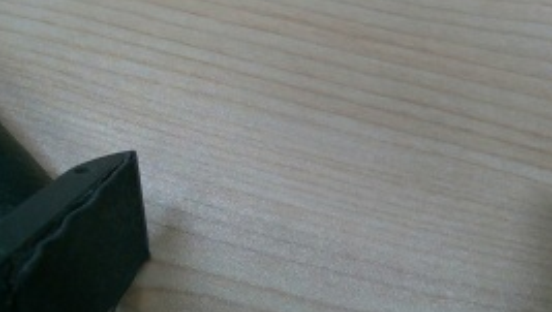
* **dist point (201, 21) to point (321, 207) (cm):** 6.2
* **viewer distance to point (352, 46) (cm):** 11.6
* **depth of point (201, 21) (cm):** 12.4
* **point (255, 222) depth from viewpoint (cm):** 9.9
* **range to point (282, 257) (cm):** 9.5
